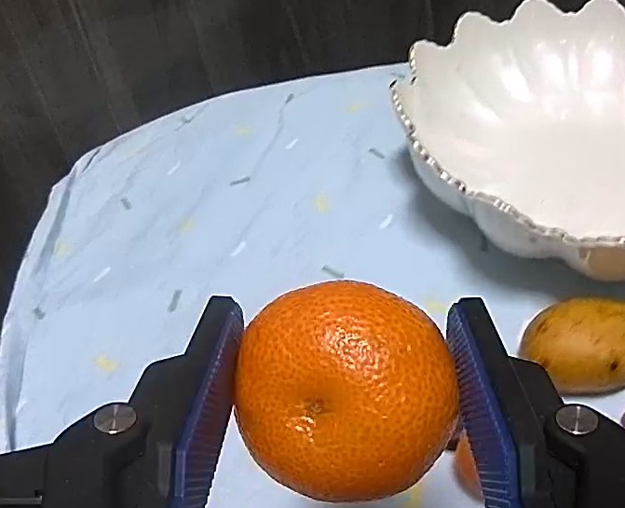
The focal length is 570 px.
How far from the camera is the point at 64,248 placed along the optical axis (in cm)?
39.4

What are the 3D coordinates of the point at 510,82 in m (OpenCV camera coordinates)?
(0.156, -0.132, 0.416)

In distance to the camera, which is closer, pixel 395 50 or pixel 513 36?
pixel 513 36

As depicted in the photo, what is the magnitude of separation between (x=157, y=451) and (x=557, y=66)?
0.439m

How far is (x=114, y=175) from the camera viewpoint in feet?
1.481

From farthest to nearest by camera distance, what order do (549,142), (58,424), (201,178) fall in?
(201,178) → (549,142) → (58,424)

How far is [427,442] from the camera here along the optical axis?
10.0cm

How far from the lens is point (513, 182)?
1.183ft

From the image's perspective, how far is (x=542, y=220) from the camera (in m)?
0.332

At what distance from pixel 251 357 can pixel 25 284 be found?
323 millimetres

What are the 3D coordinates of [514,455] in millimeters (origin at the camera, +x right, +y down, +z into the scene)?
(27, 29, 73)

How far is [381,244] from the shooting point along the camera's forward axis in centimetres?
35.4

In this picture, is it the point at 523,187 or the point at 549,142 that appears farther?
the point at 549,142

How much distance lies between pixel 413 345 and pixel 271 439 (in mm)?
31

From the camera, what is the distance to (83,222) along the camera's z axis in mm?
413

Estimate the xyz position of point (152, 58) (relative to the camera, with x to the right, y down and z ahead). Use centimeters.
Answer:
(-16.1, -18.9, 52.8)

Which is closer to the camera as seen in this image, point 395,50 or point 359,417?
point 359,417

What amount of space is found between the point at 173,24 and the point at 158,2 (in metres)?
0.030

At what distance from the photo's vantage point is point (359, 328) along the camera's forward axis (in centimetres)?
10.4

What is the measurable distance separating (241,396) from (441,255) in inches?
9.80

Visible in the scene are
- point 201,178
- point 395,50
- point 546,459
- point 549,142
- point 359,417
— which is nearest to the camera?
point 546,459

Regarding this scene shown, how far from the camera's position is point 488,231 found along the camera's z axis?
0.287 meters

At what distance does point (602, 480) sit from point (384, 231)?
11.81 inches
